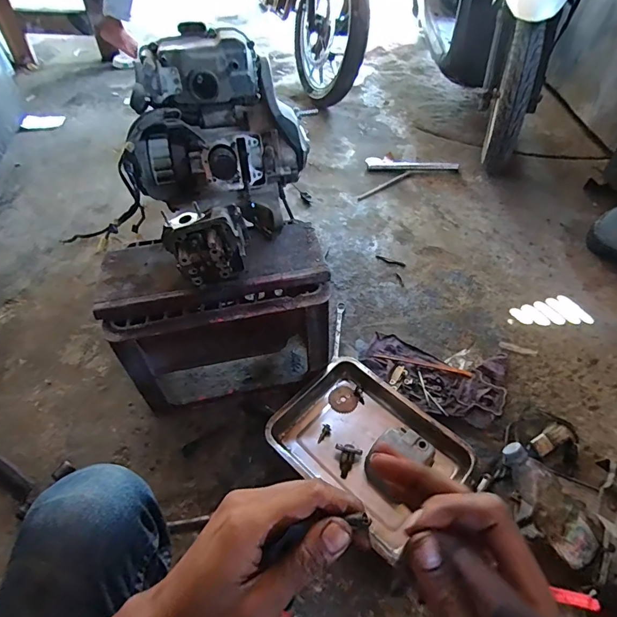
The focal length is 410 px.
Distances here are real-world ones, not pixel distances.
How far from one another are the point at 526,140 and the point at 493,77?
442 mm

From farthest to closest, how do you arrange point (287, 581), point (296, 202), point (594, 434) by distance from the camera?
point (296, 202) > point (594, 434) > point (287, 581)

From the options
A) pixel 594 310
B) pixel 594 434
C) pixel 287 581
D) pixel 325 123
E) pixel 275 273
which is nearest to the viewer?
pixel 287 581

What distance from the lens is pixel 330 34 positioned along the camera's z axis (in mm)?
1605

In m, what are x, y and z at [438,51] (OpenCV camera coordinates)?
(0.526, -1.037, 1.629)

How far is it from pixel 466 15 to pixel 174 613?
179.1cm

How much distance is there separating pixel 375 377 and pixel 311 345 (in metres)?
0.172

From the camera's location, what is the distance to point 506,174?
143.5 cm

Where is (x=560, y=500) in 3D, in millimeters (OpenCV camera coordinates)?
(417, 318, 668)

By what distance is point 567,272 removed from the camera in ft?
3.799

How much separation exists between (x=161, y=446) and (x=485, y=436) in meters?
0.665

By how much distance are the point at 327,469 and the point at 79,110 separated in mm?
1787

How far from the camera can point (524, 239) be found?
4.094 ft

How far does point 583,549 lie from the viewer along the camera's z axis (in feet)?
2.080

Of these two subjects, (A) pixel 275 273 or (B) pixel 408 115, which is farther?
(B) pixel 408 115

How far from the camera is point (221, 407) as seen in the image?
2.925ft

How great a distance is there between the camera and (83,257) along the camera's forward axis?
4.013ft

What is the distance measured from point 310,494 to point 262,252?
2.030 ft

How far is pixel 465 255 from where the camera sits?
1.215 m

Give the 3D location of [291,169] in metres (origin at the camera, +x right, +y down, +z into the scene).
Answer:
(-0.034, -0.292, 0.852)

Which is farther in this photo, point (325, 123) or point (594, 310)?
point (325, 123)

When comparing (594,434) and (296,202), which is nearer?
(594,434)

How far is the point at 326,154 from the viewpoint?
5.179 feet
